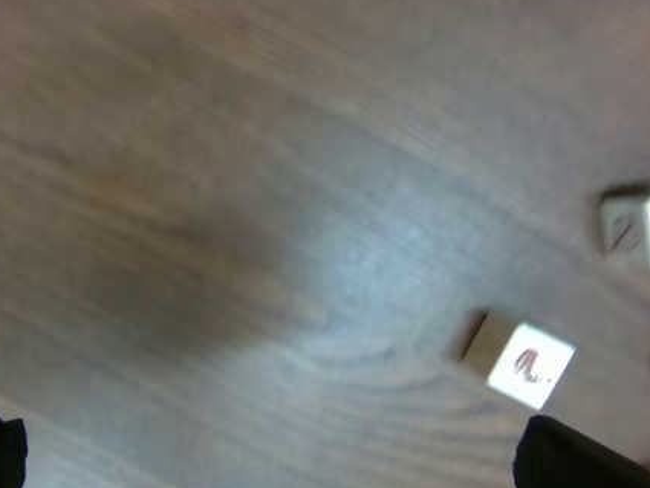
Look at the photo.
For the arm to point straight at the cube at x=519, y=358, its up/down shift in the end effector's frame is 6.5 cm down.
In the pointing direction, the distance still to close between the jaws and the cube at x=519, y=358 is 11.5 cm.
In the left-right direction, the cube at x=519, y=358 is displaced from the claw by 12.3 cm to the right.
